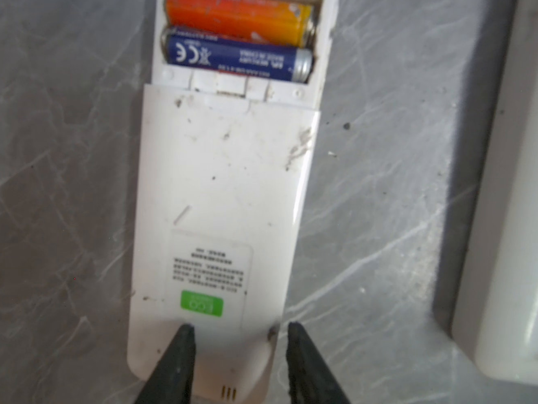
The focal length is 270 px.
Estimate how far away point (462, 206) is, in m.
0.093
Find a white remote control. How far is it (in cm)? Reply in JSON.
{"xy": [221, 197], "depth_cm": 8.7}
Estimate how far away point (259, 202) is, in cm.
8.5
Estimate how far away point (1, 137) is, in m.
0.116
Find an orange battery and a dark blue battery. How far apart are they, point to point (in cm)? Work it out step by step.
Orange battery: at (238, 12), depth ≈ 8.1 cm
Dark blue battery: at (234, 54), depth ≈ 8.1 cm
Offset across the image ≈ 1.2 cm
Depth offset = 8.1 - 8.1 = 0.0 cm
Total distance = sqrt(offset across the image^2 + depth offset^2) = sqrt(1.2^2 + 0.0^2) = 1.2 cm
